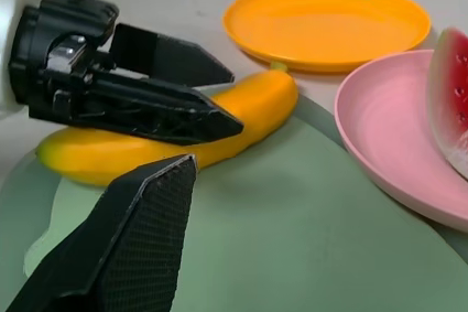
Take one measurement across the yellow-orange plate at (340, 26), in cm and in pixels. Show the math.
Actual size ≈ 19.0 cm
Endpoints: (225, 26), (430, 26)
Size in pixels = 430 - 225 = 205 px
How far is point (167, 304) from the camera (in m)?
0.085
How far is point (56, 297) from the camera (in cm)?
5.6
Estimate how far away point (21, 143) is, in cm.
28.2
